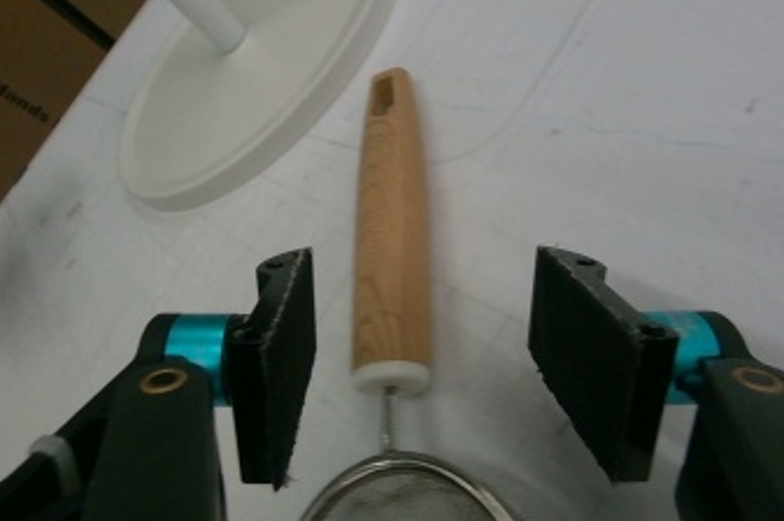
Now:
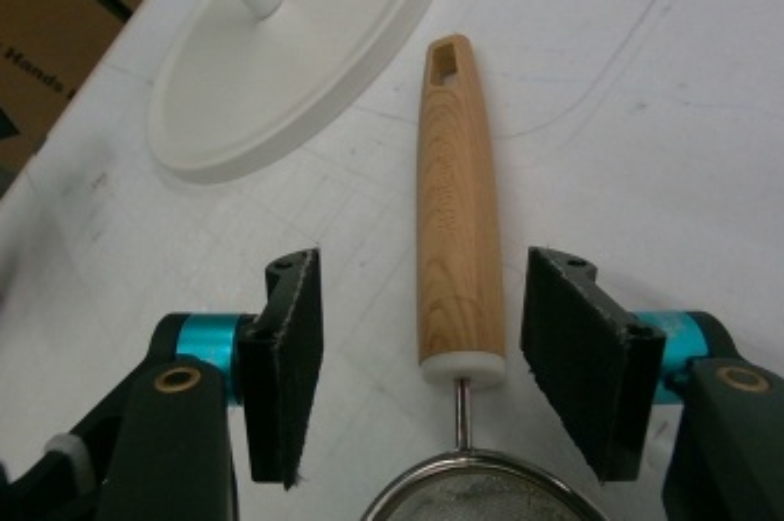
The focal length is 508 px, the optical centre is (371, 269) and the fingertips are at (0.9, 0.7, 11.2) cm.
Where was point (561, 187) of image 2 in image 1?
[485, 207]
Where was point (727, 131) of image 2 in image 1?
[625, 154]
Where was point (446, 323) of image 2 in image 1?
[373, 336]
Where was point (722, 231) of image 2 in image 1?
[619, 244]
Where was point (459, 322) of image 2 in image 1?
[385, 334]
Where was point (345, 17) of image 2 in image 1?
[300, 52]
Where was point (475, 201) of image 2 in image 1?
[404, 222]
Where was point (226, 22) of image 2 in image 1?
[194, 56]
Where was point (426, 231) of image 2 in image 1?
[360, 252]
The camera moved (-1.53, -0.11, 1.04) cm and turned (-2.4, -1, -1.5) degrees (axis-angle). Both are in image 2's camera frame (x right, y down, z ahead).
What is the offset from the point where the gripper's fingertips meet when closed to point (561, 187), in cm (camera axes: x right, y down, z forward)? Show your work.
In image 1: (485, 207)
Lens distortion: small
Without the rotation = (485, 207) rotated by (2.4, 1, 1.5) degrees = (497, 188)
Shift in x = 497 − 561 = -64 px
Pixels from centre = 497 − 371 = 126 px
Depth = (focal length × move right − pixels from centre × move ahead) ÷ shift = (508 × (-1.53) − 126 × 1.04) ÷ (-64) = (-777.24 − 131.04) ÷ (-64) = -908.28 ÷ (-64) = 14.2 cm
Right of the camera = (x − centre x) × depth ÷ focal length = (561 − 371) × 14.2 ÷ 508 = 5.3 cm
Down from the camera = (y − centre y) × depth ÷ focal length = (187 − 269) × 14.2 ÷ 508 = -2.3 cm
Offset = (right, down, depth) − fingertips = (5.3, -2.3, 14.2) − (0.9, 0.7, 11.2) = (4.4, -3.0, 3.0) cm
Would closing now pinch that exact spot? no
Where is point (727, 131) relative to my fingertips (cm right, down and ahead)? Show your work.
In image 1: (625, 154)
Lens distortion: small
Without the rotation = (625, 154) rotated by (2.4, 1, 1.5) degrees = (642, 137)
Shift in x = 642 − 727 = -85 px
Pixels from centre = 642 − 371 = 271 px
Depth = (focal length × move right − pixels from centre × move ahead) ÷ shift = (508 × (-1.53) − 271 × 1.04) ÷ (-85) = (-777.24 − 281.84) ÷ (-85) = -1059.08 ÷ (-85) = 12.5 cm
Right of the camera = (x − centre x) × depth ÷ focal length = (727 − 371) × 12.5 ÷ 508 = 8.8 cm
Down from the camera = (y − centre y) × depth ÷ focal length = (131 − 269) × 12.5 ÷ 508 = -3.4 cm
Offset = (right, down, depth) − fingertips = (8.8, -3.4, 12.5) − (0.9, 0.7, 11.2) = (7.9, -4.1, 1.3) cm
Would closing now pinch that exact spot? no
